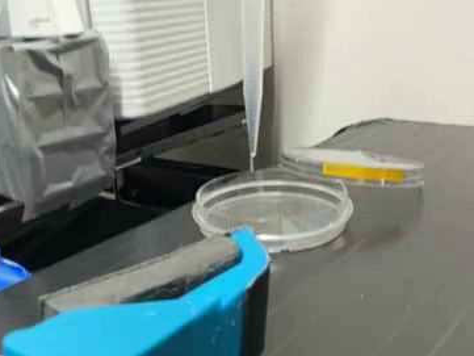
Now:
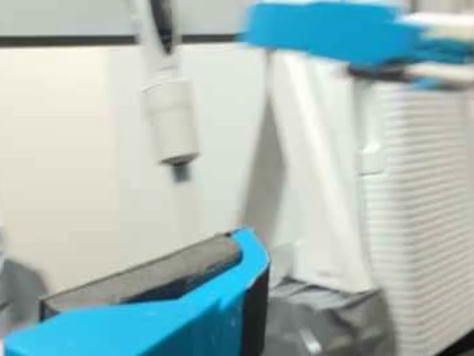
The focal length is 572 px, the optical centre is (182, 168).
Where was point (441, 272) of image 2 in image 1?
[167, 29]
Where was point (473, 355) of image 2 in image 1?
[210, 127]
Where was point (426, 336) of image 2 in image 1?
[148, 91]
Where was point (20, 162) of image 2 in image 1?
out of view
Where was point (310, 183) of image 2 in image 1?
out of view
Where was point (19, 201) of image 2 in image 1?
out of view
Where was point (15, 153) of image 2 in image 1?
out of view
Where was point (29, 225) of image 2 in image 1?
out of view
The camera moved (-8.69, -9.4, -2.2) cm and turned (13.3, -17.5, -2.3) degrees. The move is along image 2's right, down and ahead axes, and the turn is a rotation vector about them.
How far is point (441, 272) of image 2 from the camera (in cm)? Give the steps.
Match in image 1: (167, 29)
Lens distortion: small
With the camera's turn undone = (167, 29) rotated by (-13.3, 17.5, 2.3) degrees = (348, 166)
Shift in y = 166 - 272 = -106 px
Pixels from centre = 166 - 168 = -2 px
Depth = (focal length × move down - pixels from centre × move ahead) / shift = (572 × (-9.4) - (-2) × (-2.2)) / (-106) = (-5376.8 - 4.4) / (-106) = -5381.2 / (-106) = 50.8 cm
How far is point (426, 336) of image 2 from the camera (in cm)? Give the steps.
Match in image 1: (148, 91)
Lens distortion: small
With the camera's turn undone = (148, 91) rotated by (-13.3, 17.5, 2.3) degrees = (327, 227)
Shift in y = 227 - 336 = -109 px
Pixels from centre = 227 - 168 = 59 px
Depth = (focal length × move down - pixels from centre × move ahead) / shift = (572 × (-9.4) - 59 × (-2.2)) / (-109) = (-5376.8 - (-129.8)) / (-109) = -5247 / (-109) = 48.1 cm
